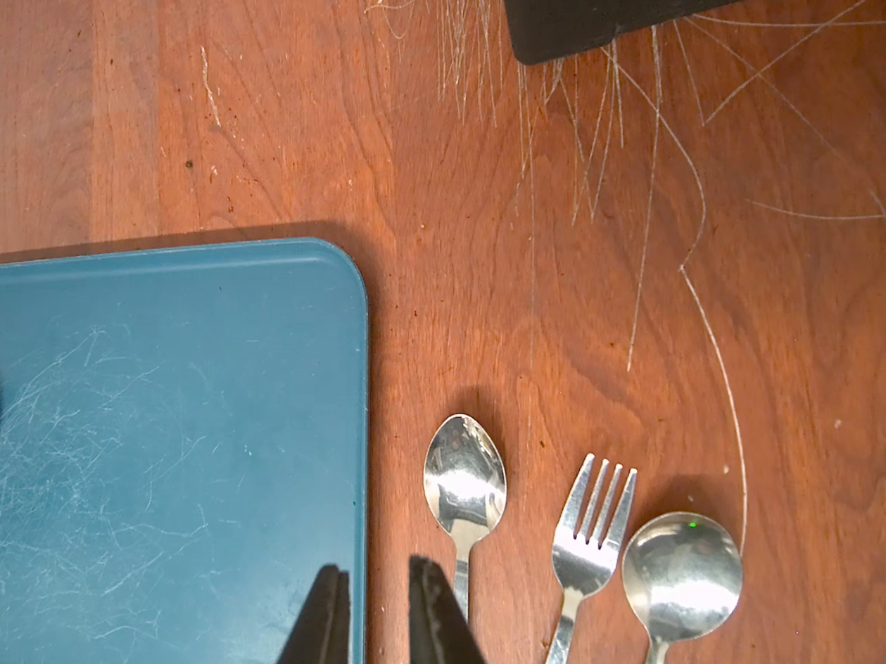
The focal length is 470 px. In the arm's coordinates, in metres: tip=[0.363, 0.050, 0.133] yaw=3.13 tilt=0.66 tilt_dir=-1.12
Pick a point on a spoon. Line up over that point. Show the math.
Spoon: pixel (464, 467)
Going straight down, the gripper lands at: (390, 595)
Offset right in the image ≈ -0.004 m
Offset up in the image ≈ 0.008 m
Image right, in the arm's axes = (cos(yaw), sin(yaw)) = (cos(3.13), sin(3.13)) = (-1.000, 0.012)
Image up, in the arm's axes = (-sin(yaw), cos(yaw)) = (-0.012, -1.000)
Move = offset right · image right + offset up · image up = -0.004 · (-1.000, 0.012) + 0.008 · (-0.012, -1.000) = (0.004, -0.008) m
New position = tip + move = (0.363, 0.050) + (0.004, -0.008) = (0.367, 0.042) m
Distance to move = √(0.004² + (-0.008)²) = 0.009 m
Lined up to begin with (within 0.02 m)? 0.009 < 0.02, so yes
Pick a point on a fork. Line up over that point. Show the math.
Fork: pixel (585, 549)
Going straight down, the gripper lands at: (390, 595)
Offset right in the image ≈ 0.042 m
Offset up in the image ≈ -0.021 m (measured parallel to the ground, though from here the point appears above the landing spot)
Image right, in the arm's axes = (cos(yaw), sin(yaw)) = (cos(3.13), sin(3.13)) = (-1.000, 0.012)
Image up, in the arm's axes = (-sin(yaw), cos(yaw)) = (-0.012, -1.000)
Move = offset right · image right + offset up · image up = 0.042 · (-1.000, 0.012) + (-0.021) · (-0.012, -1.000) = (-0.042, 0.022) m
New position = tip + move = (0.363, 0.050) + (-0.042, 0.022) = (0.321, 0.072) m
Distance to move = √((-0.042)² + 0.022²) = 0.047 m
Lined up to begin with (within 0.02 m)? 0.047 ≥ 0.02, so no
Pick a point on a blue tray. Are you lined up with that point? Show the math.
Blue tray: pixel (168, 373)
Going straight down, the gripper lands at: (390, 595)
Offset right in the image ≈ -0.174 m
Offset up in the image ≈ 0.044 m
Image right, in the arm's axes = (cos(yaw), sin(yaw)) = (cos(3.13), sin(3.13)) = (-1.000, 0.012)
Image up, in the arm's axes = (-sin(yaw), cos(yaw)) = (-0.012, -1.000)
Move = offset right · image right + offset up · image up = -0.174 · (-1.000, 0.012) + 0.044 · (-0.012, -1.000) = (0.173, -0.046) m
New position = tip + move = (0.363, 0.050) + (0.173, -0.046) = (0.536, 0.004) m
Distance to move = √(0.173² + (-0.046)²) = 0.179 m
Lined up (within 0.02 m)? 0.179 ≥ 0.02, so no
